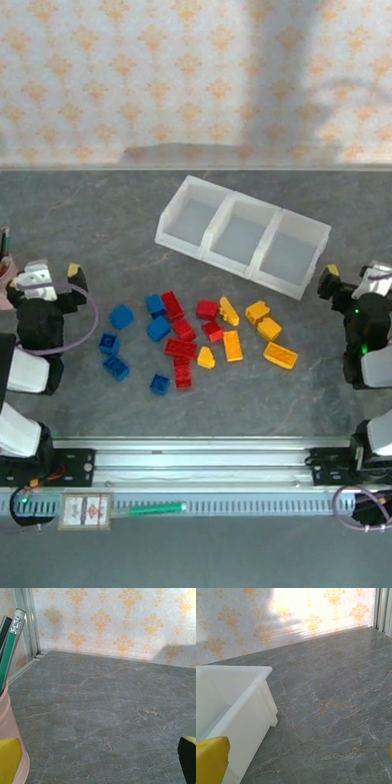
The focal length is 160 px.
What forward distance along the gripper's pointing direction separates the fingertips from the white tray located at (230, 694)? about 14.9 centimetres
